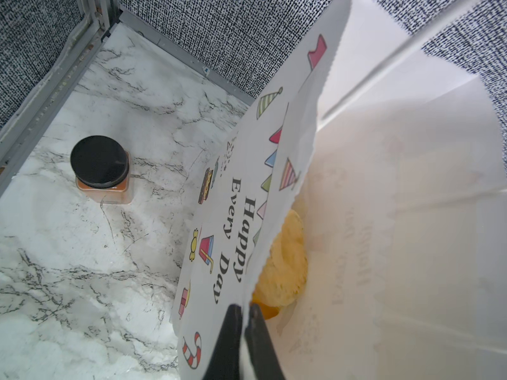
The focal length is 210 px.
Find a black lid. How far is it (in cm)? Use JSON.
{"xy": [98, 157], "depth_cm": 18.4}
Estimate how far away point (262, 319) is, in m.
0.081
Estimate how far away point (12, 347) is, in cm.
21.5
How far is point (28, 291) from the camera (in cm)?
22.7
